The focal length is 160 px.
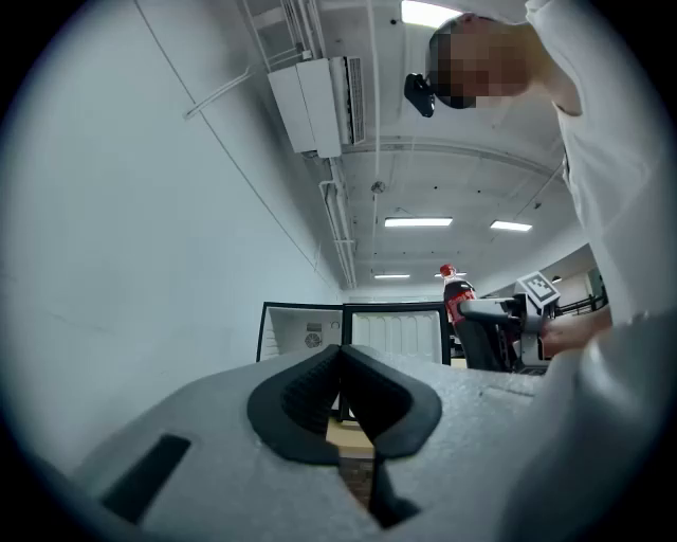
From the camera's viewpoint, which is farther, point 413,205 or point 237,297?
point 413,205

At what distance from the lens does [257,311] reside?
1.248 metres

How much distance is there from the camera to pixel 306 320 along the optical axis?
2.920 feet

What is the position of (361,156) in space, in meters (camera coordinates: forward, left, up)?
(2.180, -0.358, 1.770)

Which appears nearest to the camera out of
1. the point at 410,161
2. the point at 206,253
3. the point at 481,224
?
the point at 206,253

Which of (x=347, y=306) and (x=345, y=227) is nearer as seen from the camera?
(x=347, y=306)

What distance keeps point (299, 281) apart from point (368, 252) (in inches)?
131.84

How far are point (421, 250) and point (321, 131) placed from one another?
4558mm

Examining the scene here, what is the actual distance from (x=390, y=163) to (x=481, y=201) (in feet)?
7.953

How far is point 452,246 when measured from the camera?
4.404 m

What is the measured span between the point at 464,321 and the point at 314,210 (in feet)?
9.485

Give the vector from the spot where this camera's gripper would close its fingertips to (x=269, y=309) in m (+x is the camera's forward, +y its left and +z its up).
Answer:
(0.629, 0.349, -0.146)

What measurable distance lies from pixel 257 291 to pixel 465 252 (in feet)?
20.397

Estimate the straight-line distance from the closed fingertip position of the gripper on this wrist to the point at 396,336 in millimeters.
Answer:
534

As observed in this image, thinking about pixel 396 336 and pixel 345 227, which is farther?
pixel 345 227

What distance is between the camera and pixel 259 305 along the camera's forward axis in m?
1.281

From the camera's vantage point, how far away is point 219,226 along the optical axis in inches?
33.67

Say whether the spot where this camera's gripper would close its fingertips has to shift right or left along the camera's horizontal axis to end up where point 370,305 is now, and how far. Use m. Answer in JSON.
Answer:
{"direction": "right", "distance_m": 0.120}

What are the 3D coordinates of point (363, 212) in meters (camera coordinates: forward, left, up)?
(3.494, -0.569, 1.300)

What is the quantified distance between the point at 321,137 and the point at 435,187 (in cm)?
250.4

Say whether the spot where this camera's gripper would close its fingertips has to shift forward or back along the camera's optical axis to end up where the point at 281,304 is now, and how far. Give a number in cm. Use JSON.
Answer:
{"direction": "forward", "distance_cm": 62.0}

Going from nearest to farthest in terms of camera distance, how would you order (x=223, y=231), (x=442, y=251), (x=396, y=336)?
1. (x=396, y=336)
2. (x=223, y=231)
3. (x=442, y=251)

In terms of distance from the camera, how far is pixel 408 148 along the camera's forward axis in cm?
184.6

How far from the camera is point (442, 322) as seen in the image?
1.738ft

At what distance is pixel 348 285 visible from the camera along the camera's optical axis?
5721 mm

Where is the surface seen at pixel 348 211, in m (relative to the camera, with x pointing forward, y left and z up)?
(2.841, -0.188, 1.073)

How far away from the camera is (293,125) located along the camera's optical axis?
118.2cm
